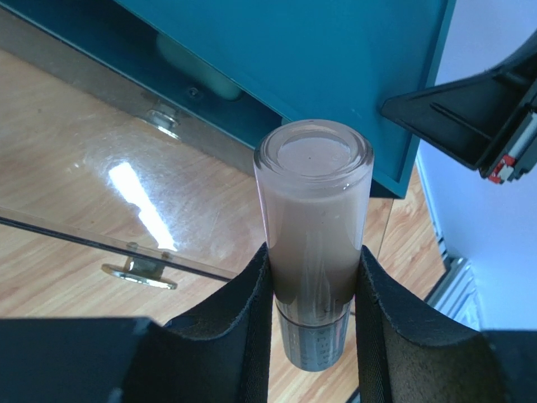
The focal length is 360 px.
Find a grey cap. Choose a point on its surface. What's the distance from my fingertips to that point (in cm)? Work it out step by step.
Where the fingertips would meet: pixel (317, 251), depth ~ 14.9 cm
Grey cap: pixel (315, 346), depth ~ 14.8 cm
Ahead = object depth - fingertip depth = 14.8 - 14.9 = -0.1 cm
Right of the fingertips ~ -0.1 cm
Down from the fingertips ~ 3.9 cm
Straight-line distance = sqrt(ahead**2 + right**2 + down**2) = sqrt((-0.1)**2 + (-0.1)**2 + 3.9**2) = 3.9 cm
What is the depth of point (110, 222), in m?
0.296
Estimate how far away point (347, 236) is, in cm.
11.1
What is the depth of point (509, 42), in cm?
47.1
